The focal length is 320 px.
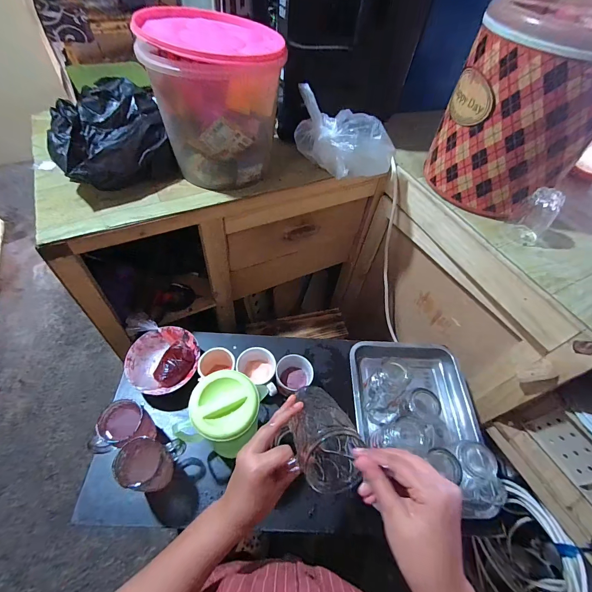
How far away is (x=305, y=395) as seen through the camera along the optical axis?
0.44 meters

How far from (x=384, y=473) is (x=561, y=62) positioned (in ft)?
2.06

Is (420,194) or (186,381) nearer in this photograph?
(186,381)

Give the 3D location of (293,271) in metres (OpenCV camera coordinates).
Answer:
(-0.010, -0.077, 0.994)

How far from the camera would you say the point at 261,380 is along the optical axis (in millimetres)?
702

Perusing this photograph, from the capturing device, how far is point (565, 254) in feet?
2.07

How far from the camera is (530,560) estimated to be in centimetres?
98.6

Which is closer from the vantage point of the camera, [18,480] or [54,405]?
[18,480]

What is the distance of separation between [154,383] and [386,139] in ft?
2.42

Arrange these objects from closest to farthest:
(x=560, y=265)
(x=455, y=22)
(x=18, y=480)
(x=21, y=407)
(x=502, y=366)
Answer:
(x=560, y=265) < (x=502, y=366) < (x=455, y=22) < (x=18, y=480) < (x=21, y=407)

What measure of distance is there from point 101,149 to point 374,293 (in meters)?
0.83

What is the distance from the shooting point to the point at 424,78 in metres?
0.96

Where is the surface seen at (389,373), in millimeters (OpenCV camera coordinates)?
(193, 161, 666)

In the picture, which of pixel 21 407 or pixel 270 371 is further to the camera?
pixel 21 407

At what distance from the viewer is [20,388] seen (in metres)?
1.44

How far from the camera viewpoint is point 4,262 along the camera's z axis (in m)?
1.84

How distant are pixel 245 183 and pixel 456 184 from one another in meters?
0.45

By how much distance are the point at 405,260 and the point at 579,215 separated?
396 millimetres

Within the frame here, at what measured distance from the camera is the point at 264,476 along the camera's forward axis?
363 mm

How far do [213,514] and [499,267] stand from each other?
0.64m

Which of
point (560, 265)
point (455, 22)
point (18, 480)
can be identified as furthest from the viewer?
point (18, 480)

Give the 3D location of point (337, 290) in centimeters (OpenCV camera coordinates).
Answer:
(16.0, -2.2, 124.7)

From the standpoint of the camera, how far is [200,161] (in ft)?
2.03
